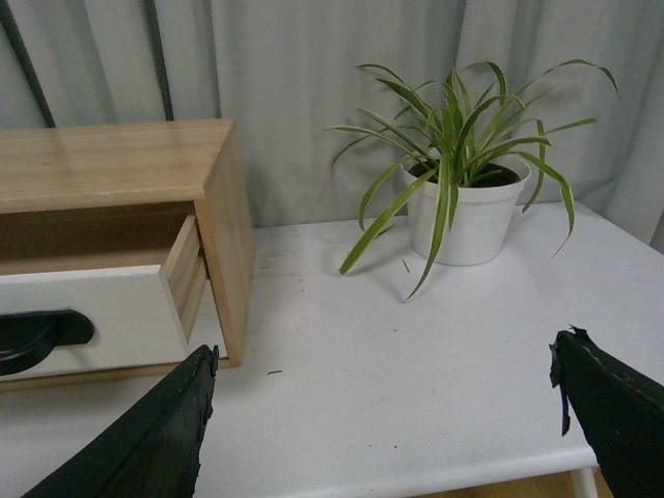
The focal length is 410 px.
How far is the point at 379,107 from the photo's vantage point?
65.2 centimetres

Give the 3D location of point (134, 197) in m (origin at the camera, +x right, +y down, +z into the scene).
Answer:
(-0.170, -0.048, 0.354)

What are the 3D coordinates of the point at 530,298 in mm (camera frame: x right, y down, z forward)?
(269, 60, 558)

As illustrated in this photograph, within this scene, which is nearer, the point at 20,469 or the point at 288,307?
the point at 20,469

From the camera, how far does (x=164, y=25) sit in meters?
0.544

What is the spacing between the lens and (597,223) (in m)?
0.733

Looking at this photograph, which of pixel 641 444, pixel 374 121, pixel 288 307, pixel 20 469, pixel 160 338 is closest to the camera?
pixel 641 444

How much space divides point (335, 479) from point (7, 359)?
0.260 metres

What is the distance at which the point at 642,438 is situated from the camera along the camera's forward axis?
0.243 feet

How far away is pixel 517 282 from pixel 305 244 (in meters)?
0.335

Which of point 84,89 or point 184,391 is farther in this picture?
point 84,89

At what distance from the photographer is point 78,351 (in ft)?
0.948

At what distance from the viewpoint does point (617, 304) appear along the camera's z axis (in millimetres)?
542

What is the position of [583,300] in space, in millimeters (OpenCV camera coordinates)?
(338, 62, 551)

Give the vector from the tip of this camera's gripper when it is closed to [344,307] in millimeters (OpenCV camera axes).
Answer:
(9, 49, 454)

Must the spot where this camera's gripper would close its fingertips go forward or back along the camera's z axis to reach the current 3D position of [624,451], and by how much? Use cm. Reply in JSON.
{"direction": "back", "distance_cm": 2.1}

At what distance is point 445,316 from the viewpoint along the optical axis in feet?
1.745

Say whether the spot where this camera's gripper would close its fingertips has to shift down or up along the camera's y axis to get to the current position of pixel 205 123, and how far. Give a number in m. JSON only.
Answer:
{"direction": "up", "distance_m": 0.201}

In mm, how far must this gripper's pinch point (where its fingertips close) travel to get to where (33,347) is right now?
250

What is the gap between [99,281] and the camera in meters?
0.262

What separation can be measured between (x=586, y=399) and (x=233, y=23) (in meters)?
0.613

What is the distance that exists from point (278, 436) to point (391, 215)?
0.309m

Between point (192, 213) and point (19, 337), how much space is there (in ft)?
0.535

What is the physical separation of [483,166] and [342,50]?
267 mm

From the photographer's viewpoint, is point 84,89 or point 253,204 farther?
point 253,204

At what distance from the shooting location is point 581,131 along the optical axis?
0.694m

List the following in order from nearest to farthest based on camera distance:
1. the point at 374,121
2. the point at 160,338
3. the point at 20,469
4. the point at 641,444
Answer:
the point at 641,444 → the point at 160,338 → the point at 20,469 → the point at 374,121
